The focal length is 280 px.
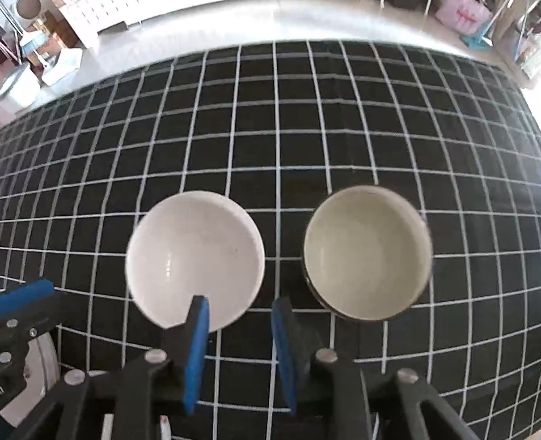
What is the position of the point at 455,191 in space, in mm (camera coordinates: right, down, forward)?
(212, -34, 258)

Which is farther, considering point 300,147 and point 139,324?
point 300,147

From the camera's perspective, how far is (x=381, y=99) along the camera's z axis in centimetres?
30.4

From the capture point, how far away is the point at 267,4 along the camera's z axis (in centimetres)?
110.5

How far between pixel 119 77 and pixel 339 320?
47.5 centimetres

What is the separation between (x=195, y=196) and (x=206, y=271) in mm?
69

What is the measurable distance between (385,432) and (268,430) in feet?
0.63

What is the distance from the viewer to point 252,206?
0.880 feet

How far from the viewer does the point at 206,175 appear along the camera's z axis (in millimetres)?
284

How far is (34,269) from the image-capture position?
0.26 metres

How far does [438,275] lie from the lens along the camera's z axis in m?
0.23

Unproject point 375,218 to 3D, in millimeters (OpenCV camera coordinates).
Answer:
(85, -2, 211)

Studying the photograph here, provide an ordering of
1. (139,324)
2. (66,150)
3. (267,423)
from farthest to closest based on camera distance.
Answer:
(66,150), (139,324), (267,423)

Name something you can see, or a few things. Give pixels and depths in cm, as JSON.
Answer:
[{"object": "dark patterned outer wall", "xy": [367, 256], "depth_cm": 21.0}]

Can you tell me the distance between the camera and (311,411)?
64 mm

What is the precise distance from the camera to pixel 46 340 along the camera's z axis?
0.20 meters

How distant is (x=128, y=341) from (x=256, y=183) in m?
0.21

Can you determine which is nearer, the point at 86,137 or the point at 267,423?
the point at 267,423
